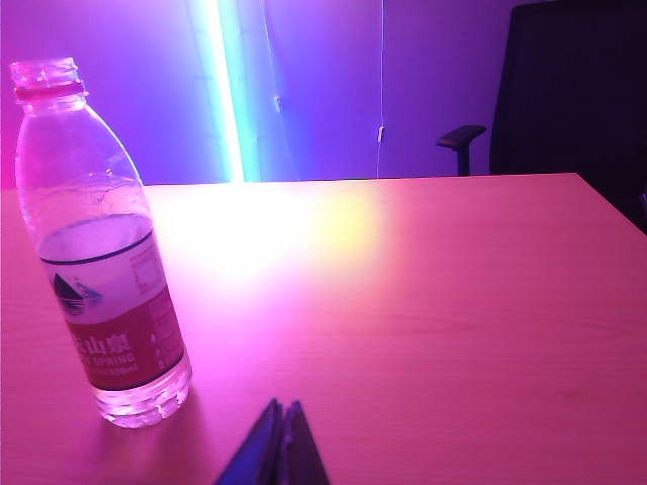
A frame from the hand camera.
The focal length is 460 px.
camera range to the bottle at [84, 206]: 24.5 cm
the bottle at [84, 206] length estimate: 22.6 cm
